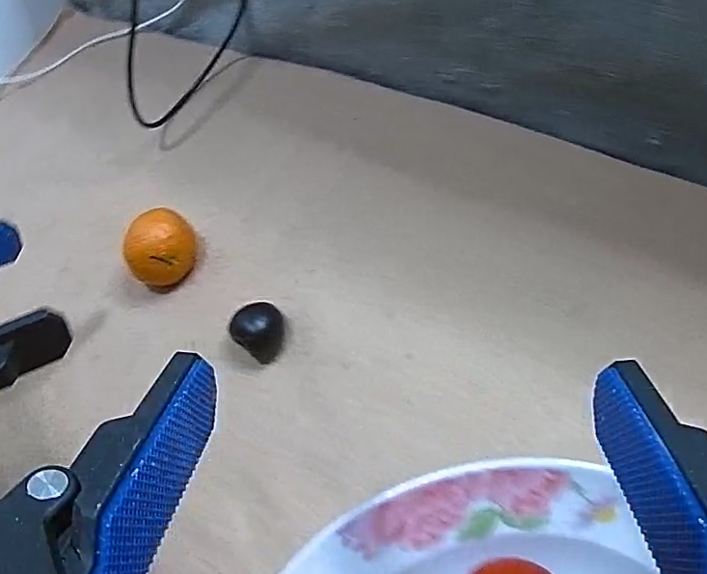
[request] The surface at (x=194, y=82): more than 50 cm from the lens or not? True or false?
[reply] False
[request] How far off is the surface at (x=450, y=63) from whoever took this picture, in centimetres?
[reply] 27.4
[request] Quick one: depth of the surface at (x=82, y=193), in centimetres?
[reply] 33.2
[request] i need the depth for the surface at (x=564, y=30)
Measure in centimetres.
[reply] 21.5
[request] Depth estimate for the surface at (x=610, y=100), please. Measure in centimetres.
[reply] 23.3
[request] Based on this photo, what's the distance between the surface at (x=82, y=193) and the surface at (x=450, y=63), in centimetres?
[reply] 22.7
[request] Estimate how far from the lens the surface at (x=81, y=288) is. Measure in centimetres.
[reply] 29.6
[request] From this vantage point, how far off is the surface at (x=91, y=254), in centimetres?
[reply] 30.7
